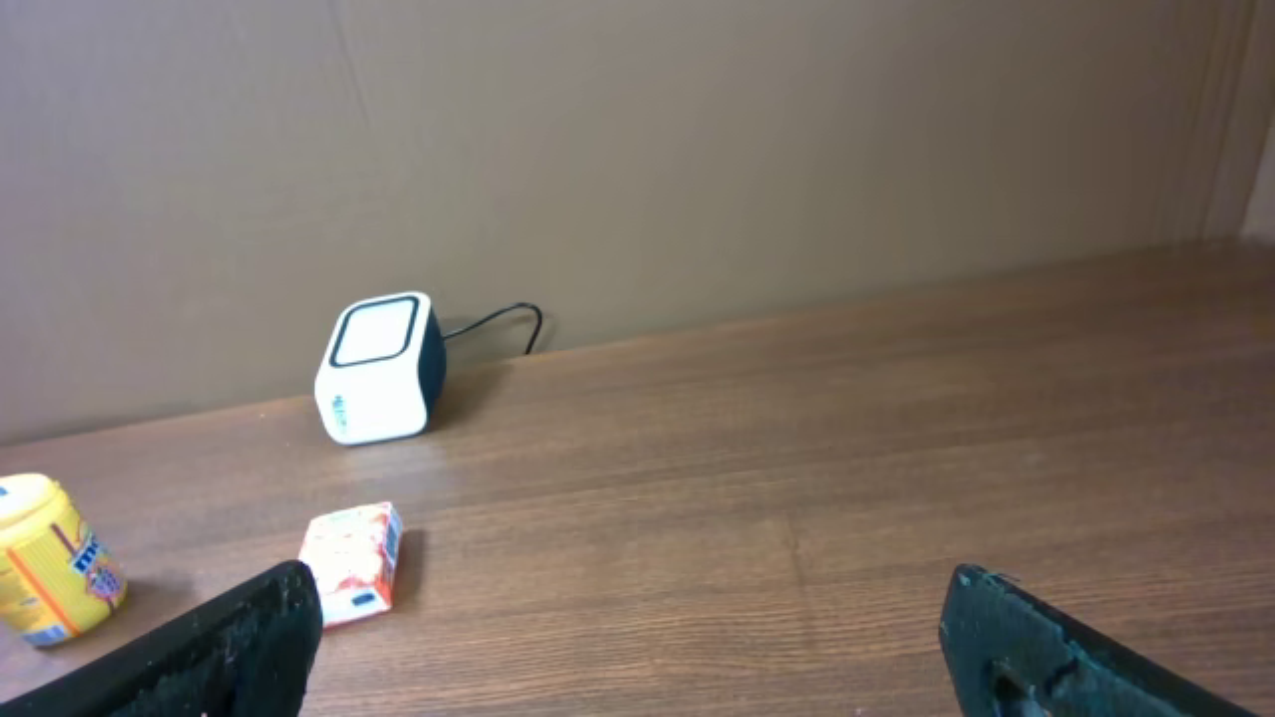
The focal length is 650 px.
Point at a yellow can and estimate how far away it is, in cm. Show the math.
Pixel: (64, 586)
Edges: (63, 492), (63, 640)
Span in pixels = 640 - 492 = 148 px
Physical span ≈ 8.7 cm
Distance = focal length · physical span / span in pixels = 650 · 8.7 / 148 = 38.2 cm
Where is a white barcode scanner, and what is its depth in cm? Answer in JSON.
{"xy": [383, 369], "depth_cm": 52.4}
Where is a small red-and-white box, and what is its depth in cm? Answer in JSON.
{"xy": [351, 536], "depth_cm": 38.0}
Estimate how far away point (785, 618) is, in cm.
30.9
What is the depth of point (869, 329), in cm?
56.0
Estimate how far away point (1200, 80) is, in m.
0.54
